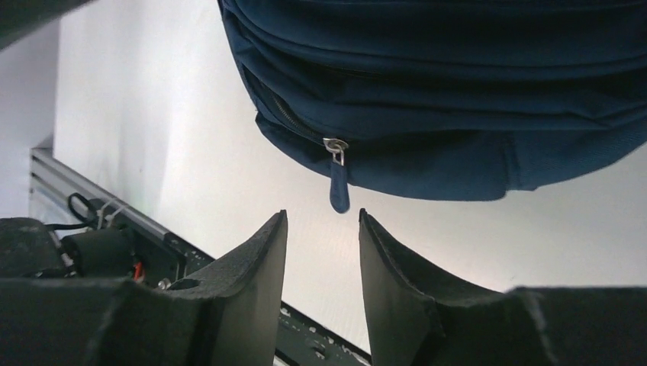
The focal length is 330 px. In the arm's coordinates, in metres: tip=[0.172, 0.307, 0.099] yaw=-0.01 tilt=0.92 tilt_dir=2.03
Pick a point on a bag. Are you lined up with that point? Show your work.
Bag: at (465, 99)
Spot straight below the gripper: (394, 195)
Error right in the picture ≈ 0.054 m
Error up in the picture ≈ 0.055 m
Picture right, in the arm's axes = (cos(yaw), sin(yaw)) = (cos(-0.01), sin(-0.01)) = (1.000, -0.010)
Picture up, in the arm's axes = (-sin(yaw), cos(yaw)) = (0.010, 1.000)
Move = error right * picture right + error up * picture up = 0.054 * (1.000, -0.010) + 0.055 * (0.010, 1.000) = (0.055, 0.054) m
Goal = tip + move = (0.172, 0.307) + (0.055, 0.054) = (0.227, 0.361) m
Distance to move = sqrt(0.055^2 + 0.054^2) = 0.077 m
Lined up (within 0.02 m)? 0.077 >= 0.02, so no
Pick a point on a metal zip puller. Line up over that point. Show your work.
Metal zip puller: at (336, 145)
Spot straight below the gripper: (394, 195)
Error right in the picture ≈ -0.006 m
Error up in the picture ≈ 0.035 m
Picture right, in the arm's axes = (cos(yaw), sin(yaw)) = (cos(-0.01), sin(-0.01)) = (1.000, -0.010)
Picture up, in the arm's axes = (-sin(yaw), cos(yaw)) = (0.010, 1.000)
Move = error right * picture right + error up * picture up = -0.006 * (1.000, -0.010) + 0.035 * (0.010, 1.000) = (-0.006, 0.035) m
Goal = tip + move = (0.172, 0.307) + (-0.006, 0.035) = (0.166, 0.342) m
Distance to move = sqrt((-0.006)^2 + 0.035^2) = 0.036 m
Lined up already (within 0.02 m)? 0.036 >= 0.02, so no
